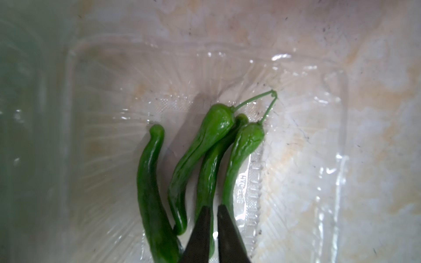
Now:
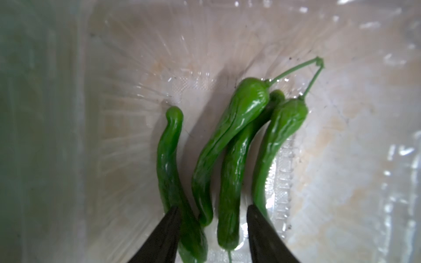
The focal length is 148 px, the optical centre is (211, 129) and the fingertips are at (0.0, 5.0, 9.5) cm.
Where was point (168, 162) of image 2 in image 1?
[148, 175]
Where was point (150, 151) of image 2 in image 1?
[133, 166]
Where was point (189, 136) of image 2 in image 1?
[169, 151]
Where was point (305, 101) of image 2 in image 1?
[262, 125]
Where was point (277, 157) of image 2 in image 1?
[247, 169]
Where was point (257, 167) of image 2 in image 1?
[227, 180]
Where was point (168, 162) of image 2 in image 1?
[148, 174]
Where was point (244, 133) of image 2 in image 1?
[215, 149]
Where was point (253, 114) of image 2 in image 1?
[219, 135]
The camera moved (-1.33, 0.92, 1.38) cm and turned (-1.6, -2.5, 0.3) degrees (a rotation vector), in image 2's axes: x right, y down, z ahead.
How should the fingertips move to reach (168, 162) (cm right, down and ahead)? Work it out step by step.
Match in image 1: (148, 175)
Lens distortion: small
Without the rotation = (148, 175) rotated by (1.6, 2.5, -0.3) degrees = (156, 170)
Shift in x = 156 - 168 = -12 px
Pixels from centre = 156 - 211 = -55 px
Depth = (focal length × move right - pixels from centre × move ahead) / shift = (148 × (-1.33) - (-55) × 1.38) / (-12) = (-196.84 - (-75.9)) / (-12) = -120.94 / (-12) = 10.1 cm
Right of the camera ≈ -2.9 cm
Down from the camera ≈ 2.1 cm
From the fingertips = (right, down, depth) - fingertips = (-2.9, 2.1, 10.1) - (0.0, 5.0, 9.5) = (-2.9, -2.9, 0.6) cm
Between the fingers? no
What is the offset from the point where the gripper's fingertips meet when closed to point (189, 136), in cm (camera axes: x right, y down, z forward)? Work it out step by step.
Match in image 1: (169, 151)
Lens distortion: small
Without the rotation = (169, 151) rotated by (1.6, 2.5, -0.3) degrees = (176, 147)
Shift in x = 176 - 189 = -13 px
Pixels from centre = 176 - 211 = -35 px
Depth = (focal length × move right - pixels from centre × move ahead) / shift = (148 × (-1.33) - (-35) × 1.38) / (-13) = (-196.84 - (-48.3)) / (-13) = -148.54 / (-13) = 11.4 cm
Right of the camera = (x - centre x) × depth / focal length = (189 - 211) × 11.4 / 148 = -1.7 cm
Down from the camera = (y - centre y) × depth / focal length = (136 - 129) × 11.4 / 148 = 0.5 cm
From the fingertips = (right, down, depth) - fingertips = (-1.7, 0.5, 11.4) - (0.0, 5.0, 9.5) = (-1.7, -4.5, 1.9) cm
Between the fingers? no
